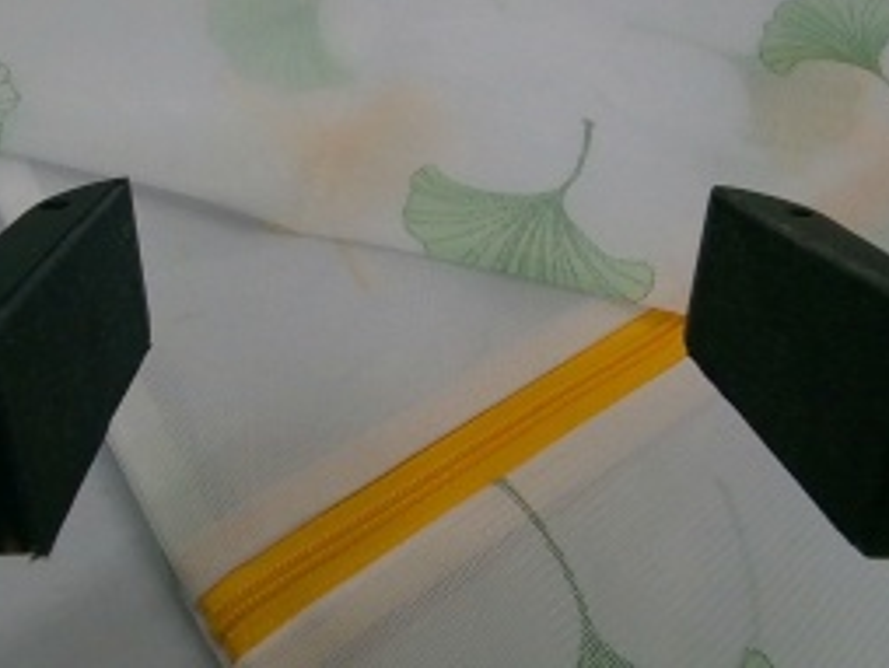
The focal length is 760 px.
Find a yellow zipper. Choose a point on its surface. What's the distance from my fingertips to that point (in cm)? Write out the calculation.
Where the fingertips would meet: at (435, 262), depth ≈ 11.2 cm
Yellow zipper: at (355, 533), depth ≈ 13.5 cm
Ahead = object depth - fingertip depth = 13.5 - 11.2 = 2.3 cm
Right of the fingertips ≈ -1.2 cm
Down from the fingertips ≈ 4.9 cm
Straight-line distance = sqrt(ahead^2 + right^2 + down^2) = sqrt(2.3^2 + (-1.2)^2 + 4.9^2) = 5.5 cm
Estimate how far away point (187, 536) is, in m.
0.133
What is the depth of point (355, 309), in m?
0.160
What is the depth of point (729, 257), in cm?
9.5
